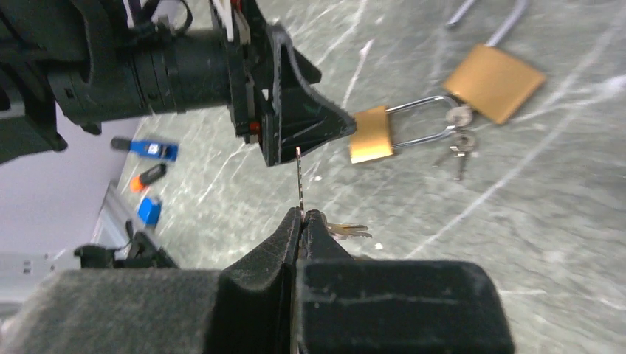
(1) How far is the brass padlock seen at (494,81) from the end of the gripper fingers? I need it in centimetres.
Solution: 22.9 cm
